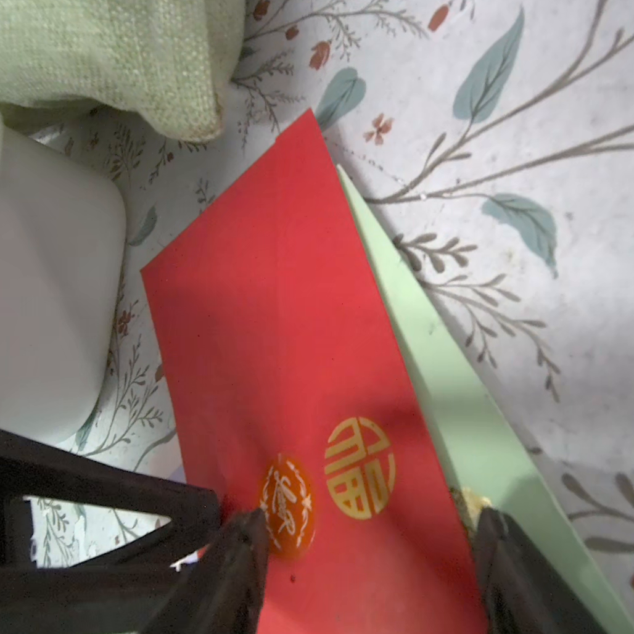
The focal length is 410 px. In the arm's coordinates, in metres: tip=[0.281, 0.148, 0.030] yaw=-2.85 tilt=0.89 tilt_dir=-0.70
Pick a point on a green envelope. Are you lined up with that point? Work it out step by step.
Green envelope: at (488, 464)
Spot straight below the gripper: (409, 524)
Error right in the image ≈ 0.020 m
Error up in the image ≈ 0.015 m
Image right, in the arm's axes = (cos(yaw), sin(yaw)) = (cos(-2.85), sin(-2.85)) = (-0.958, -0.287)
Image up, in the arm's axes = (-sin(yaw), cos(yaw)) = (0.287, -0.958)
Move = error right * image right + error up * image up = 0.020 * (-0.958, -0.287) + 0.015 * (0.287, -0.958) = (-0.015, -0.020) m
Target = tip + move = (0.281, 0.148) + (-0.015, -0.020) = (0.266, 0.128) m
Distance to move = sqrt((-0.015)^2 + (-0.020)^2) = 0.025 m
Lined up (within 0.02 m)? 0.025 >= 0.02, so no
